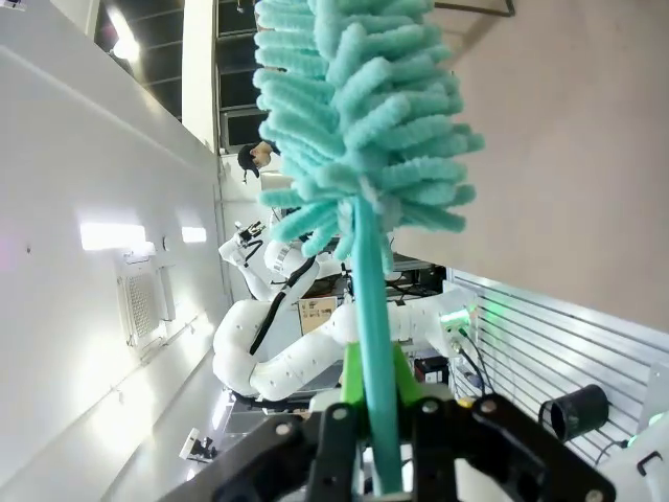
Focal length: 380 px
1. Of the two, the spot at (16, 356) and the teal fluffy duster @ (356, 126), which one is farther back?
The spot at (16, 356).
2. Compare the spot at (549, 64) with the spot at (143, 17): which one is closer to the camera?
The spot at (549, 64).
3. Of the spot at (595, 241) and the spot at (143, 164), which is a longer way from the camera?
The spot at (143, 164).
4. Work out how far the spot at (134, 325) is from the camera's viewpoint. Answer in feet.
8.7 feet.
